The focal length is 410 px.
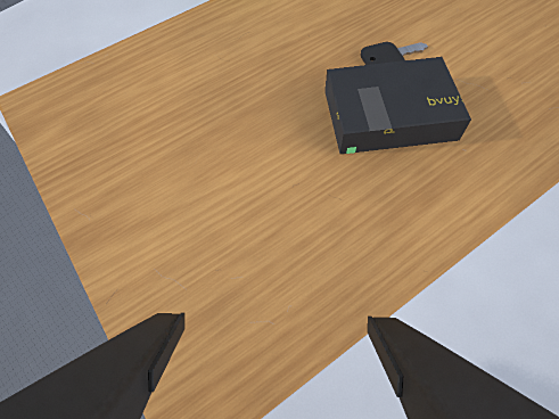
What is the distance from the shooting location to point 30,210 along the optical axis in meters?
1.315

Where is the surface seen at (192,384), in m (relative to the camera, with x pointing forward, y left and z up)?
(0.182, 0.038, -0.076)

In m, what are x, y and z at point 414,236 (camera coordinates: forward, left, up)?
(0.212, -0.069, -0.014)

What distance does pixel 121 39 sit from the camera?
291mm

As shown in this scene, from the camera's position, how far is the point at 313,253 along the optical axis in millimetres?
209

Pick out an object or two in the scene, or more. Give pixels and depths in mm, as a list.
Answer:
- box (394,105): 227 mm
- key (388,52): 271 mm

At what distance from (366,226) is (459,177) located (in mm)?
62

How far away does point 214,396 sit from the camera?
17.9 cm

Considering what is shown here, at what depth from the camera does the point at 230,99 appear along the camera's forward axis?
0.260 metres

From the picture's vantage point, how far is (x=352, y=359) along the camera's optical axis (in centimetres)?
18.5

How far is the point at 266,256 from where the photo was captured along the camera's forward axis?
8.22 inches

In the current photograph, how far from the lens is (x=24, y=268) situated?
1.222 m
